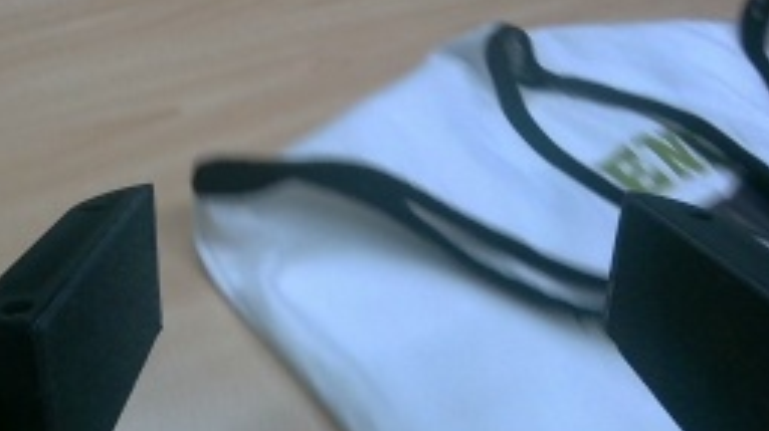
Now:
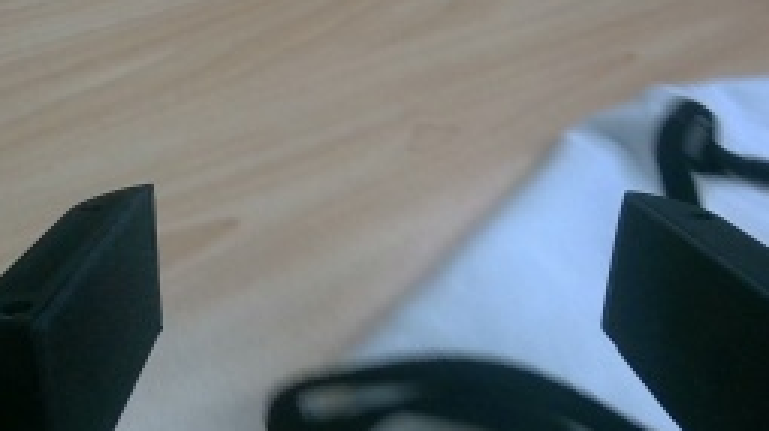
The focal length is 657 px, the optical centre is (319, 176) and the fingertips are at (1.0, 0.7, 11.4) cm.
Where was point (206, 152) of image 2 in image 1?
[156, 70]
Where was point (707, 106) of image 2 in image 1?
[533, 40]
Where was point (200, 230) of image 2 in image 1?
[149, 115]
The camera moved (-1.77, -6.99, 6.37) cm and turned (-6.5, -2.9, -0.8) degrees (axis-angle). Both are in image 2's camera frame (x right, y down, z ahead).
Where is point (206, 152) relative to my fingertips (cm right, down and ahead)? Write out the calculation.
In image 1: (156, 70)
Lens distortion: small
Without the rotation = (156, 70) rotated by (6.5, 2.9, 0.8) degrees = (189, -9)
Shift in y = -9 - 152 = -161 px
Pixels from centre = -9 - 176 = -185 px
Depth = (focal length × move down - pixels from centre × move ahead) / shift = (657 × (-6.99) - (-185) × 6.37) / (-161) = (-4592.43 - (-1178.45)) / (-161) = -3413.98 / (-161) = 21.2 cm
Right of the camera = (x - centre x) × depth / focal length = (206 - 319) × 21.2 / 657 = -3.6 cm
Down from the camera = (y - centre y) × depth / focal length = (152 - 176) × 21.2 / 657 = -0.8 cm
From the fingertips = (right, down, depth) - fingertips = (-3.6, -0.8, 21.2) - (1.0, 0.7, 11.4) = (-4.6, -1.5, 9.8) cm
Is that point where the fingertips would close? no
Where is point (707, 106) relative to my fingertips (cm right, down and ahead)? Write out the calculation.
In image 1: (533, 40)
Lens distortion: small
Without the rotation = (533, 40) rotated by (6.5, 2.9, 0.8) degrees = (580, -40)
Shift in y = -40 - 106 = -146 px
Pixels from centre = -40 - 176 = -216 px
Depth = (focal length × move down - pixels from centre × move ahead) / shift = (657 × (-6.99) - (-216) × 6.37) / (-146) = (-4592.43 - (-1375.92)) / (-146) = -3216.51 / (-146) = 22.0 cm
Right of the camera = (x - centre x) × depth / focal length = (707 - 319) × 22.0 / 657 = 13.0 cm
Down from the camera = (y - centre y) × depth / focal length = (106 - 176) × 22.0 / 657 = -2.3 cm
From the fingertips = (right, down, depth) - fingertips = (13.0, -2.3, 22.0) - (1.0, 0.7, 11.4) = (12.0, -3.0, 10.6) cm
Is that point where the fingertips would close? no
